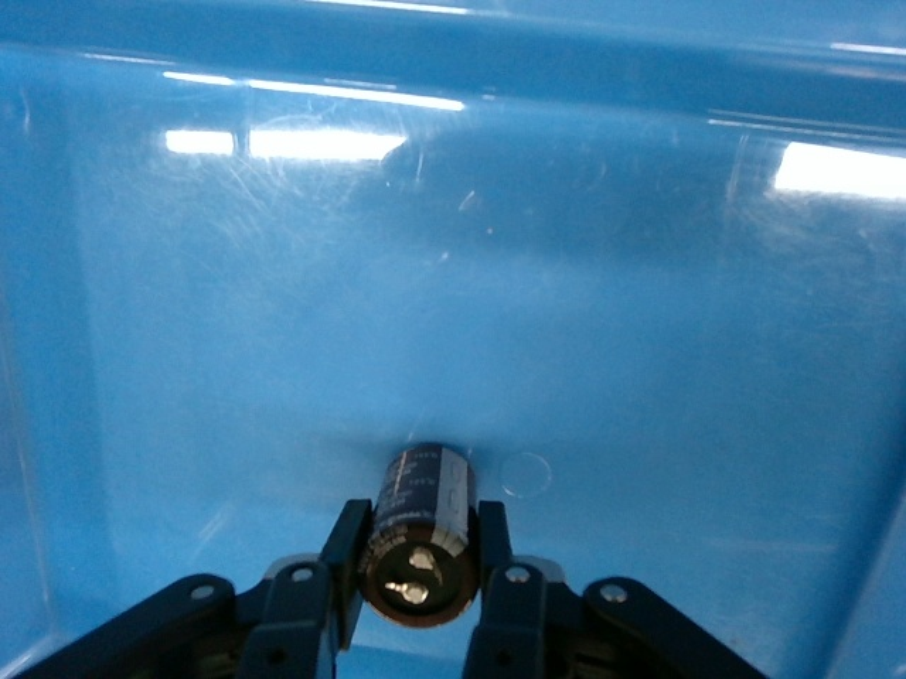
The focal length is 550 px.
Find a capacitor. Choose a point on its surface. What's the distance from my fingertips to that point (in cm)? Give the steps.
Where the fingertips would meet: pixel (423, 552), depth ≈ 16.4 cm
Capacitor: pixel (419, 562), depth ≈ 12.8 cm
Ahead = object depth − fingertip depth = 12.8 − 16.4 = -3.6 cm
Right of the fingertips ≈ 0.1 cm
Down from the fingertips ≈ -1.1 cm
Distance = √(ahead² + right² + down²) = √((-3.6)² + 0.1² + (-1.1)²) = 3.8 cm
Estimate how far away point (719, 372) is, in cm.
15.8
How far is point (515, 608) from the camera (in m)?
0.104
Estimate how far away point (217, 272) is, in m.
0.161
